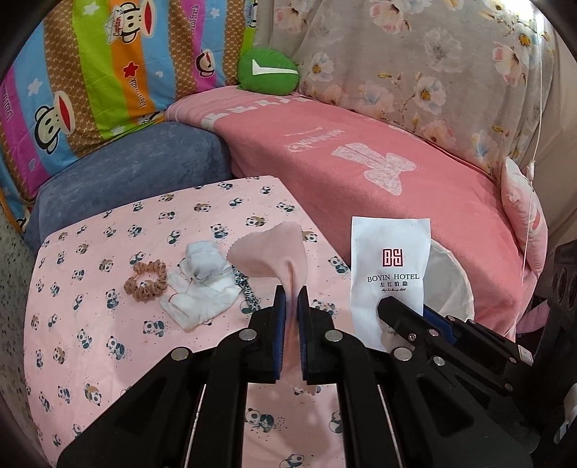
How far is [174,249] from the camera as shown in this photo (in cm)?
33.5

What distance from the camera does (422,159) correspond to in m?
0.673

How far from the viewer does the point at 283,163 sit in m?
0.566

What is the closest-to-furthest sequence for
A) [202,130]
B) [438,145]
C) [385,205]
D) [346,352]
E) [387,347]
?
[346,352]
[387,347]
[385,205]
[202,130]
[438,145]

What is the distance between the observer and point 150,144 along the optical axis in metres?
0.624

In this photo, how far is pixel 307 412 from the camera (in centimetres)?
20.1

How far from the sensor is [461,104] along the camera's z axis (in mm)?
614

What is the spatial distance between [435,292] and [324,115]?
78.4cm

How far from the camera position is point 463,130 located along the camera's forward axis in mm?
678

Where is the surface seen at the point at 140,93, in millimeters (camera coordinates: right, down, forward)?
(-611, -570, 587)

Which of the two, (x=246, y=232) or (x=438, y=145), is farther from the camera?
(x=438, y=145)

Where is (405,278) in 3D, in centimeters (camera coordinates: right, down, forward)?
(8.1, 3.0, 14.4)

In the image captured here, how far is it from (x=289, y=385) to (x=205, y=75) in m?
1.180

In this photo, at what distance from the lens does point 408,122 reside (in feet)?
2.777

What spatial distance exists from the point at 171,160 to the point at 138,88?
416 mm

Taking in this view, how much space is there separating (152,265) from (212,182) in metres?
0.536

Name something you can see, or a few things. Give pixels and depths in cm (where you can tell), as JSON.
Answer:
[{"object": "pink blanket", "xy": [397, 173], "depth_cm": 55.1}, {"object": "leopard-print strip", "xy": [249, 295], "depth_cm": 29.9}, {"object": "tan scrunchie", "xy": [146, 281], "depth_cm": 28.5}, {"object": "pink panda-print tablecloth", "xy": [108, 324]}]

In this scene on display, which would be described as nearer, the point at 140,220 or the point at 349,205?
the point at 140,220
